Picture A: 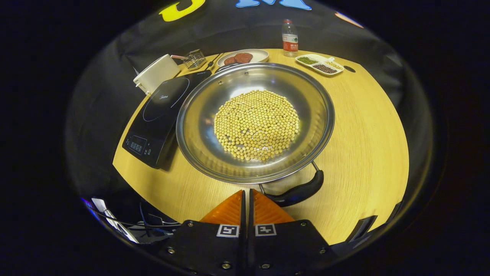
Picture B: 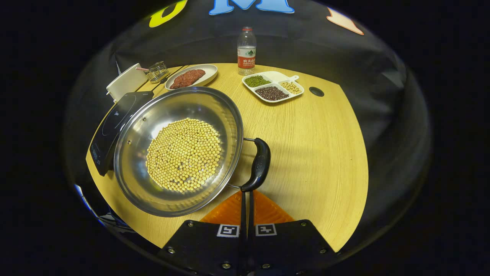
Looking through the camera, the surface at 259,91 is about 31.1 centimetres away.
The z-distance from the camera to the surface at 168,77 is 41.9 centimetres.
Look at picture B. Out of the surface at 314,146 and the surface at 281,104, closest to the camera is the surface at 314,146.
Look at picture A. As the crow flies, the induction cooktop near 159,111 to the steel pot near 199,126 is 16.6 centimetres.
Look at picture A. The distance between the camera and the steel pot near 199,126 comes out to 22.1 centimetres.
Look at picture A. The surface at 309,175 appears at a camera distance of 18.5 centimetres.
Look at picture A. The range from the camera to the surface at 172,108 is 25.9 centimetres.
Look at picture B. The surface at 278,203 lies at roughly 17.7 centimetres from the camera.
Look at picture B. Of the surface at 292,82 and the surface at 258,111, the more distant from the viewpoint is the surface at 292,82.
